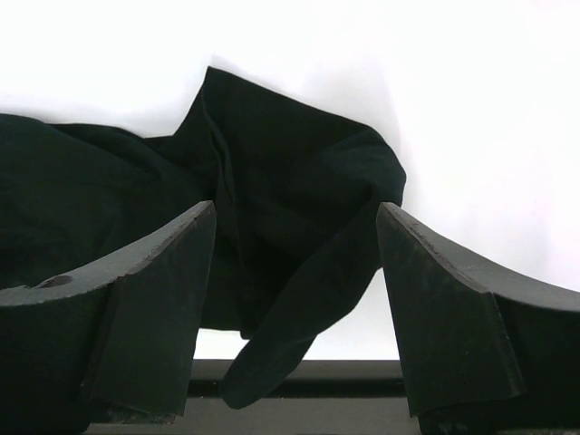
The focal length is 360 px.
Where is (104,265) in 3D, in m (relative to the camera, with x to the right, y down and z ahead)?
(-0.046, 0.013, 0.081)

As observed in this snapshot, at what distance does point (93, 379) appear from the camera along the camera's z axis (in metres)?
0.064

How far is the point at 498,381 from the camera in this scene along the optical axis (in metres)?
0.063

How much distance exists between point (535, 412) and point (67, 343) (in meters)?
0.081

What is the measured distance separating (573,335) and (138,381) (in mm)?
89

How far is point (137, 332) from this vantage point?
0.256 ft

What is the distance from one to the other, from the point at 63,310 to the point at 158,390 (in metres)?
0.049

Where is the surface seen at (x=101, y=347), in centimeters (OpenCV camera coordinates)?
(-3.8, 2.7, 6.5)

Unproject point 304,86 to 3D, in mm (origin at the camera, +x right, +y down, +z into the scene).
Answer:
(7, -109, 298)

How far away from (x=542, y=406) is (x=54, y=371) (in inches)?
3.22

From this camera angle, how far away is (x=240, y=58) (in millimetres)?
300

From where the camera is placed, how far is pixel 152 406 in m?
0.090

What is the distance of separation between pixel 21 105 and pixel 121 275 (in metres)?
0.342

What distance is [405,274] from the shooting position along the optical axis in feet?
0.358

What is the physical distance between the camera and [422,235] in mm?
104

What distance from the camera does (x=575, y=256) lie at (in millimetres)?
289

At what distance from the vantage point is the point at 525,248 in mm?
292
